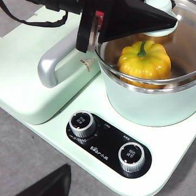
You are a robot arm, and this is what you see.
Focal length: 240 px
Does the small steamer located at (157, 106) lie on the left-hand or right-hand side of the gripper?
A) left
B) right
B)
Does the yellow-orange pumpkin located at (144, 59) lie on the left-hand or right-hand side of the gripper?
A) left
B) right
B)
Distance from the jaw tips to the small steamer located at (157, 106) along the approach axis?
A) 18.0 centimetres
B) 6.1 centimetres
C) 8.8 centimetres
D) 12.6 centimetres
A)
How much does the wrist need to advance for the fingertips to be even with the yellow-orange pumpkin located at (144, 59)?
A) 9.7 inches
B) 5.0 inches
A)
